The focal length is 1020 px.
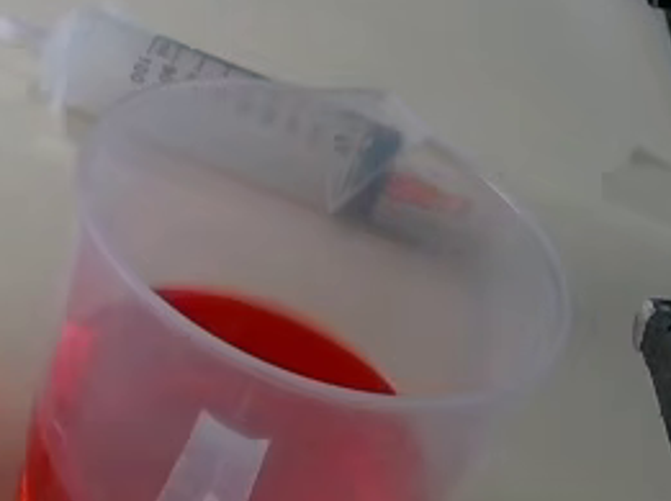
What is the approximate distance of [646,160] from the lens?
49.1cm

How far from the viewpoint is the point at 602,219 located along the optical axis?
17.13 inches

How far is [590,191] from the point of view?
44.9 centimetres

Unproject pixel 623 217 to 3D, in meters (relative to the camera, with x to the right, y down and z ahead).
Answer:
(0.118, -0.014, 0.443)

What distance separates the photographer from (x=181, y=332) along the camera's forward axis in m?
0.149

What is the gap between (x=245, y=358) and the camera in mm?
148

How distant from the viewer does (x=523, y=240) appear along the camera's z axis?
203 millimetres

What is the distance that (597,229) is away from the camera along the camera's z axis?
426 mm

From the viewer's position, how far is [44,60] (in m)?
0.382

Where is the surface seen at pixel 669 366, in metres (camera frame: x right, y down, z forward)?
(0.031, 0.011, 0.101)

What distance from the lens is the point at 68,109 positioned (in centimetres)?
36.2

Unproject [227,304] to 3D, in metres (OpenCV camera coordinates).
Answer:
(-0.025, 0.012, 0.232)
